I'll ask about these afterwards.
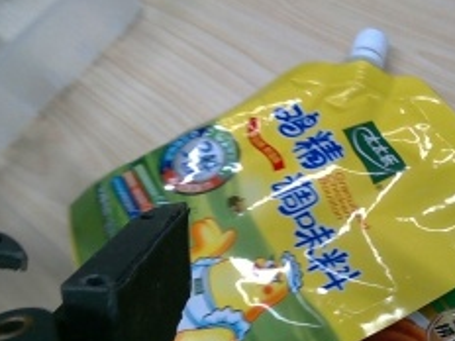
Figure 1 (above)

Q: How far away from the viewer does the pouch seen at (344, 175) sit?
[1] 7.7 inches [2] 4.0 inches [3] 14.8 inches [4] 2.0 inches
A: [1] 7.7 inches
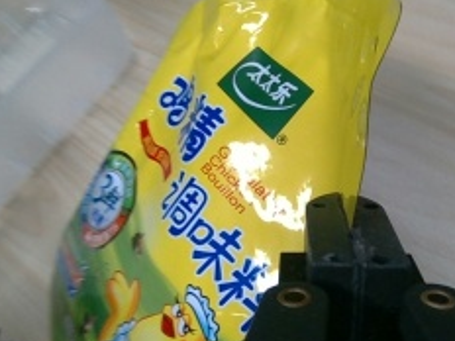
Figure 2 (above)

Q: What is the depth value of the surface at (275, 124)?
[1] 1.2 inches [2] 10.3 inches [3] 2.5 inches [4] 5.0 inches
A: [4] 5.0 inches
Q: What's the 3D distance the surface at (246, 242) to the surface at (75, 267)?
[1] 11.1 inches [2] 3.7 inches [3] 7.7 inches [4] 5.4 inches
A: [2] 3.7 inches
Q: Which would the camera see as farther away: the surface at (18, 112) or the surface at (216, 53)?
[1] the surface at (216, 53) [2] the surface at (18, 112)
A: [2] the surface at (18, 112)
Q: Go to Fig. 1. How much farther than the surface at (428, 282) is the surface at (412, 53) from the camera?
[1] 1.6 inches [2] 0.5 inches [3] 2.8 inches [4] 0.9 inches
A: [3] 2.8 inches
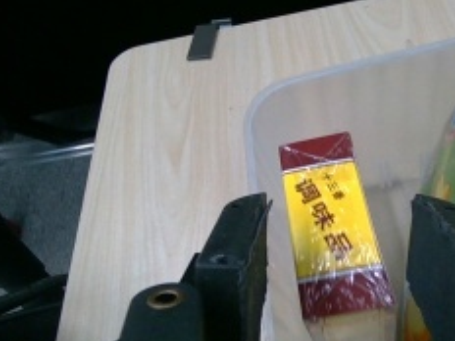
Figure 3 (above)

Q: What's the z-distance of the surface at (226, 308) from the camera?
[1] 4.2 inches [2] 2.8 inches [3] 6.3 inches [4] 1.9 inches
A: [2] 2.8 inches
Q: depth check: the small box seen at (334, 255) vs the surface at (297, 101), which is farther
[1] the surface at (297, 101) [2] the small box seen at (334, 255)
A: [1] the surface at (297, 101)
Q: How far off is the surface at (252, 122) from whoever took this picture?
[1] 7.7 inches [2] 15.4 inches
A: [1] 7.7 inches
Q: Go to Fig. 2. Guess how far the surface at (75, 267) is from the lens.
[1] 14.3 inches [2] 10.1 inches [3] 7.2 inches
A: [3] 7.2 inches
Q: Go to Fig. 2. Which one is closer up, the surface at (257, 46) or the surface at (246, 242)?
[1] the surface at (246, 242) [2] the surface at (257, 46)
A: [1] the surface at (246, 242)
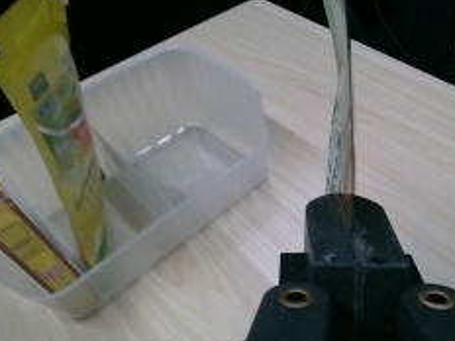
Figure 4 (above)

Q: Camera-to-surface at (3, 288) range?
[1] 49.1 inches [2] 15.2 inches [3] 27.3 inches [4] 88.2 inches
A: [2] 15.2 inches
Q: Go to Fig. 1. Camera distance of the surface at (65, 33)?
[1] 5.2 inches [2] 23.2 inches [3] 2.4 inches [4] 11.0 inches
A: [4] 11.0 inches
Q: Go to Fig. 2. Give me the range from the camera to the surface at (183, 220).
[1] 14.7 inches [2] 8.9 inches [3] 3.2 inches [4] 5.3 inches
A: [4] 5.3 inches
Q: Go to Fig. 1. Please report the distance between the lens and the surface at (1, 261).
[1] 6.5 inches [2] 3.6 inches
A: [1] 6.5 inches
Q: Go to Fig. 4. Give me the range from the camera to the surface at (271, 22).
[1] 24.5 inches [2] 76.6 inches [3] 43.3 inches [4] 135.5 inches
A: [1] 24.5 inches
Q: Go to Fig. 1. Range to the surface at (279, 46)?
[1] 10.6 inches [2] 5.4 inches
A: [1] 10.6 inches
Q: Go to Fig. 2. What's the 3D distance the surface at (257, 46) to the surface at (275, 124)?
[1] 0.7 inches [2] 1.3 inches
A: [2] 1.3 inches
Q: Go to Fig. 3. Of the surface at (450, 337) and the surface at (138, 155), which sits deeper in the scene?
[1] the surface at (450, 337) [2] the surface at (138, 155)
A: [2] the surface at (138, 155)
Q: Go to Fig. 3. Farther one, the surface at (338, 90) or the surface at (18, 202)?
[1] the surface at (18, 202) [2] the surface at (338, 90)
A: [1] the surface at (18, 202)
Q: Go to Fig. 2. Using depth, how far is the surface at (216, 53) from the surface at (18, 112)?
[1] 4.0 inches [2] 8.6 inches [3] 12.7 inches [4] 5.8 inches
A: [4] 5.8 inches
